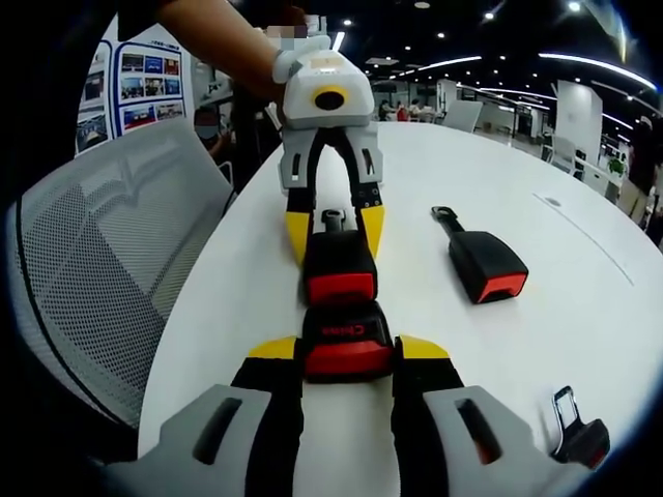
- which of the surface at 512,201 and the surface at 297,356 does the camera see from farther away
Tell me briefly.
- It's the surface at 512,201.
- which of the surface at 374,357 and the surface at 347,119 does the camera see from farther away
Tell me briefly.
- It's the surface at 347,119.
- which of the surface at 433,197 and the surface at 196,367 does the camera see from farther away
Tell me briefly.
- It's the surface at 433,197.
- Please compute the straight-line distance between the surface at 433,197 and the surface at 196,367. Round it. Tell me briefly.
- Roughly 35 cm.
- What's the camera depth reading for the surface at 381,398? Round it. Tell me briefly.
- 10 cm, roughly.
